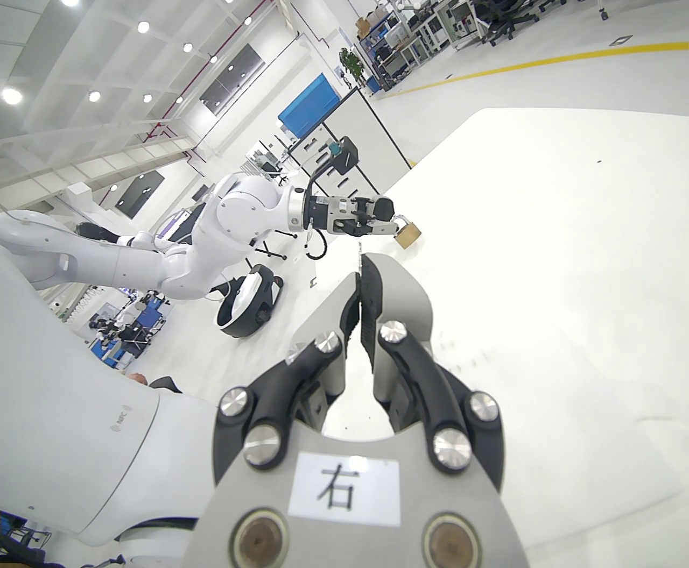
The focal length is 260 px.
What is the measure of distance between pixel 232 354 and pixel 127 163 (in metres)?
4.794

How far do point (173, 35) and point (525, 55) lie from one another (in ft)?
16.731

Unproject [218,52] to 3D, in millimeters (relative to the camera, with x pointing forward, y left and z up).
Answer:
(5003, 2666, 4424)

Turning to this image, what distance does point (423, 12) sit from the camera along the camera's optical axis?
4.097 metres

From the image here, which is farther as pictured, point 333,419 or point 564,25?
point 564,25

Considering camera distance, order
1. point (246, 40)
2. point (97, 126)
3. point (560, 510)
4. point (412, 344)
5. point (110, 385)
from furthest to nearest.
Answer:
point (246, 40)
point (97, 126)
point (110, 385)
point (560, 510)
point (412, 344)

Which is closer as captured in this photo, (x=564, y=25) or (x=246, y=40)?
(x=564, y=25)

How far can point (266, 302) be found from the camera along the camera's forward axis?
2.486 m

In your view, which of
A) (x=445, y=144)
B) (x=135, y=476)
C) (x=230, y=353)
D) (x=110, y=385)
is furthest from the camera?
(x=230, y=353)

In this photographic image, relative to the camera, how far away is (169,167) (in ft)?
17.505

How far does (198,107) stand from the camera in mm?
5344

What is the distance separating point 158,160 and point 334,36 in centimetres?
438.7

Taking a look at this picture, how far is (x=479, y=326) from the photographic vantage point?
0.288m

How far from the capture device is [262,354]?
7.089 feet

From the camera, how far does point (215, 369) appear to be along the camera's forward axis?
251.8 centimetres

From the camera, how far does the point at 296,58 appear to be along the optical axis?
5.255 metres

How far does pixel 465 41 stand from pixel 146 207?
6702 millimetres

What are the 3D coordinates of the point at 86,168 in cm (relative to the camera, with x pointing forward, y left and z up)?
(413.4, 456.7, 174.4)

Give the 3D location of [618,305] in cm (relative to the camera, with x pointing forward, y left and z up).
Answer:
(21.1, -23.3, -3.1)

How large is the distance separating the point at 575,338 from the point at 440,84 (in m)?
4.464

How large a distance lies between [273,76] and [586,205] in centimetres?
668.3

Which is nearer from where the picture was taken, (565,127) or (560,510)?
(560,510)

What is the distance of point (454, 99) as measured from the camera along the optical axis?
2.917 m
